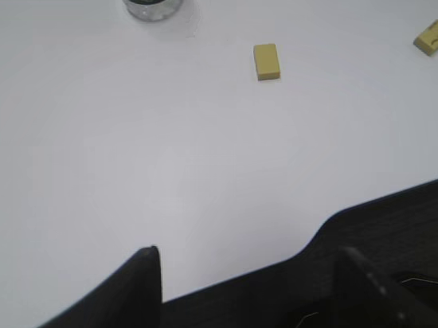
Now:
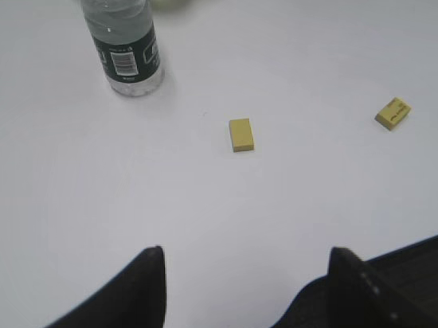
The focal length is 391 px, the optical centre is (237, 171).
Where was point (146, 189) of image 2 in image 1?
[168, 120]
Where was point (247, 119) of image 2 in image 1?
[273, 45]
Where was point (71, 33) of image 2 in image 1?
out of view
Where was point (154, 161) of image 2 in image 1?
[175, 90]
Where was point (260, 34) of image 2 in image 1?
out of view
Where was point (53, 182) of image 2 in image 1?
[73, 112]
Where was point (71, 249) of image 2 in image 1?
[95, 178]
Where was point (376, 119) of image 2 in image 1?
[414, 43]
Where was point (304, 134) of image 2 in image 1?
[335, 60]
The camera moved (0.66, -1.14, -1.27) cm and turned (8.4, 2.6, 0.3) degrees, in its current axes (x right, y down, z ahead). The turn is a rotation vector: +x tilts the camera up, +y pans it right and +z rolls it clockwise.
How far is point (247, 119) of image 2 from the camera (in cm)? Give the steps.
Match in image 1: (273, 45)
Lens distortion: small
Corrected for the turn = (273, 45) rotated by (-8.4, -2.6, -0.3) degrees = (254, 106)
Disparity in y = 106 - 119 = -13 px
Pixels from centre = 106 - 171 = -65 px
Depth = (focal length × move down - pixels from centre × move ahead) / disparity = (391 × (-1.14) - (-65) × (-1.27)) / (-13) = (-445.74 - 82.55) / (-13) = -528.29 / (-13) = 40.6 cm
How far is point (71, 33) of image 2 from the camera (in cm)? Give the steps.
Match in image 1: out of view, so can't triangulate
Depth by eye ≈ 46.4 cm
